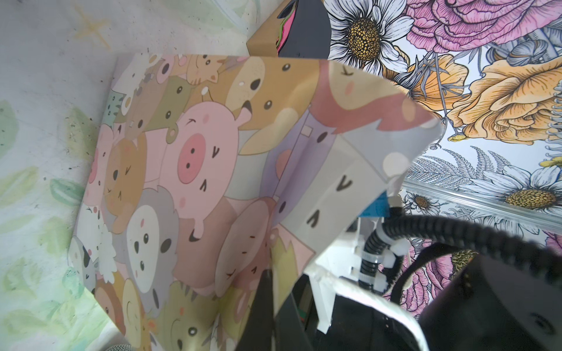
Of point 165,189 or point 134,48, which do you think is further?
point 134,48

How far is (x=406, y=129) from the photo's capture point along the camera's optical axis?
0.069m

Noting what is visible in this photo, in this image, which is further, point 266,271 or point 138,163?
point 138,163

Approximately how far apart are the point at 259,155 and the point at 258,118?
0.019 m

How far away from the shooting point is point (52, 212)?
0.577ft

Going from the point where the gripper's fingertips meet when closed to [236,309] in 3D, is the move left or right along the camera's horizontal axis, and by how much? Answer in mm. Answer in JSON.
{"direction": "left", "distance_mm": 19}

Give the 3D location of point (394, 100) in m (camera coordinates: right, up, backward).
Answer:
(0.044, 0.024, -0.073)

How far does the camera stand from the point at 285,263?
7.8 cm

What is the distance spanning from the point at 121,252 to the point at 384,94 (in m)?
0.195

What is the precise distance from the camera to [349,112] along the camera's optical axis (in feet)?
0.264

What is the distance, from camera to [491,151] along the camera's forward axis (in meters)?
0.575

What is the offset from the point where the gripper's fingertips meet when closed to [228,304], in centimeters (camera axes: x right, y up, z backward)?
(-2.4, -1.3, -0.4)

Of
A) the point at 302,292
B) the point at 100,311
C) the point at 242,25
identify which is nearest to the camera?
the point at 302,292

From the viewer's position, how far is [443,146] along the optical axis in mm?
638

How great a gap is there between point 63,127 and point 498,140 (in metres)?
0.885

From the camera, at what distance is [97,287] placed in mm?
166

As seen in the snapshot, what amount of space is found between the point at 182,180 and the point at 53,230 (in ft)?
0.529

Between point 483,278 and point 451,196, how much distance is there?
92.4 centimetres

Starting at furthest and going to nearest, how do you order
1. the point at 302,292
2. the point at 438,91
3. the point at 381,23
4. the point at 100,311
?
the point at 438,91 > the point at 381,23 > the point at 100,311 > the point at 302,292

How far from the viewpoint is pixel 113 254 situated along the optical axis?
156 mm

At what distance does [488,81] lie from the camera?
44.8 cm

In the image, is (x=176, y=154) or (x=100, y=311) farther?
(x=100, y=311)

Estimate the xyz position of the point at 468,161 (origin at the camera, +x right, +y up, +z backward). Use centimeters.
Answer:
(63.1, 2.5, -64.0)

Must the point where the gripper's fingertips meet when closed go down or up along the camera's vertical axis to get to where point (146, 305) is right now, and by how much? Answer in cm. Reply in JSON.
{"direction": "down", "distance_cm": 3.3}

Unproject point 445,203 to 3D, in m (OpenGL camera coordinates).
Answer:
(0.688, -0.125, -0.793)

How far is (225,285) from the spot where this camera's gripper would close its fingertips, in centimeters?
2.8

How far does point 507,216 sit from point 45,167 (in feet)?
3.857
